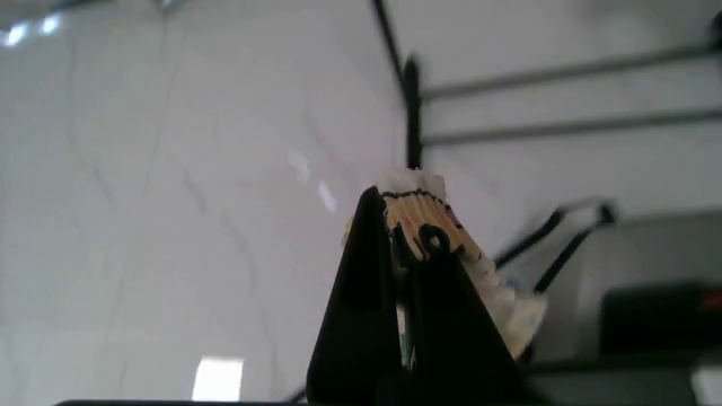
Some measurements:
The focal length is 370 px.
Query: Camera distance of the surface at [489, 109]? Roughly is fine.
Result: In camera coordinates, the surface at [489, 109] has a depth of 37 inches.
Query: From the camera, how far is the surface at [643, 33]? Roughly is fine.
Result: The distance between the lens and the surface at [643, 33] is 36 inches.
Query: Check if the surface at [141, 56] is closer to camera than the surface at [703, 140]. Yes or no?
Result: no
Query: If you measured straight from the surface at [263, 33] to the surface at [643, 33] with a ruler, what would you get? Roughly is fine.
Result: distance from the surface at [263, 33] to the surface at [643, 33] is roughly 44 inches
